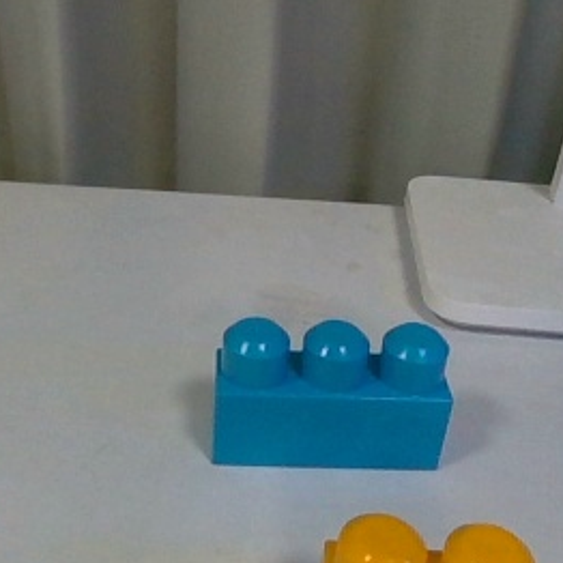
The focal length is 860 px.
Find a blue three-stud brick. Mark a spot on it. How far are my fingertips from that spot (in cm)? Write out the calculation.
Where the fingertips would meet: pixel (333, 494), depth ≈ 10.2 cm
Blue three-stud brick: pixel (329, 402), depth ≈ 33.9 cm
Ahead = object depth - fingertip depth = 33.9 - 10.2 = 23.7 cm
Right of the fingertips ≈ 2.3 cm
Down from the fingertips ≈ 0.7 cm
Total distance = √(ahead² + right² + down²) = √(23.7² + 2.3² + 0.7²) = 23.8 cm
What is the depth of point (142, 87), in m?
0.631
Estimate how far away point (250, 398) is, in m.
0.337
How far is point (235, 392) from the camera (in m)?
0.337
